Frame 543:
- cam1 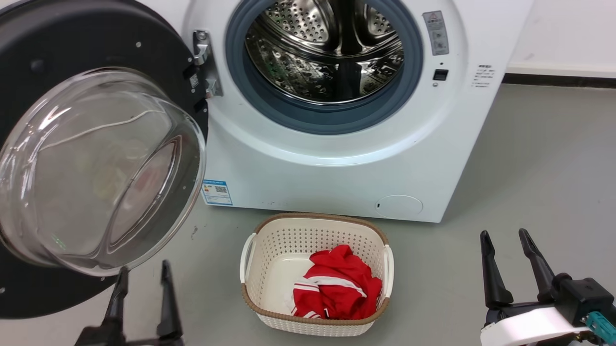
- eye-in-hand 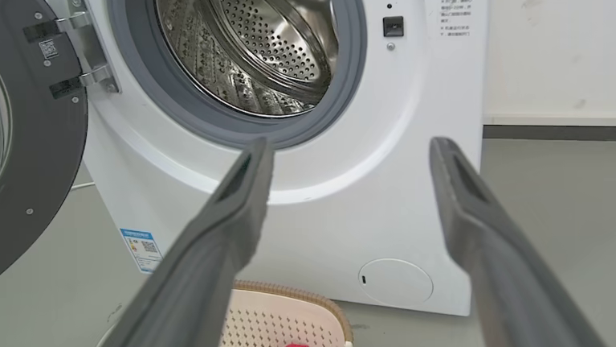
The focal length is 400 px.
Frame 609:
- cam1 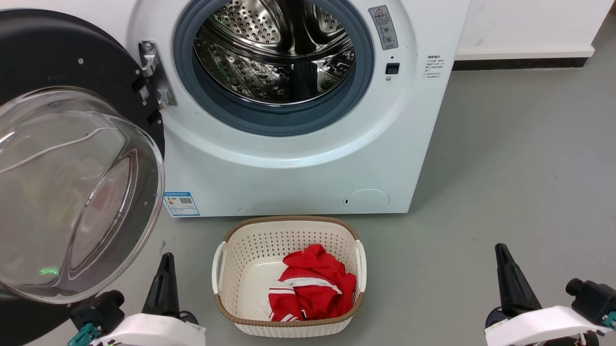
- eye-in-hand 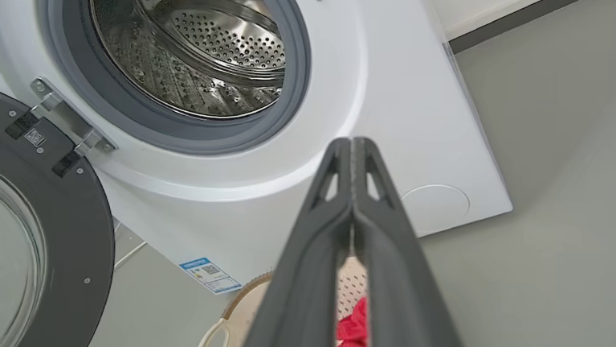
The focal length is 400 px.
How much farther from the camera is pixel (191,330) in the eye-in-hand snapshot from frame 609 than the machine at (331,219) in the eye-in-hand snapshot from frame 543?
31.4 centimetres
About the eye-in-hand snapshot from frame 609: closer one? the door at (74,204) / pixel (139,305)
The door at (74,204)
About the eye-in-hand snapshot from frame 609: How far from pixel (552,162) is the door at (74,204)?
About 75.5 centimetres
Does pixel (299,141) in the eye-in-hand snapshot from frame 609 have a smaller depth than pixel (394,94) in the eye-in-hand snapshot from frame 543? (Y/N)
N
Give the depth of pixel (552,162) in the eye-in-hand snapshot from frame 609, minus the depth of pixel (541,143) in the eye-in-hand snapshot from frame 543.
-35.1 centimetres
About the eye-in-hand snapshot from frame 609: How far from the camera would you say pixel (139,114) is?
About 61.7 centimetres
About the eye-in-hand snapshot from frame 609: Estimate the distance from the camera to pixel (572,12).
About 88.3 centimetres
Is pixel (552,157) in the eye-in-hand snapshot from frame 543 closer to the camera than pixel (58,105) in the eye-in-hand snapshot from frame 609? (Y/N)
N
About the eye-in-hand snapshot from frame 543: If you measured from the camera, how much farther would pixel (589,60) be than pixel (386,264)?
About 25.7 centimetres
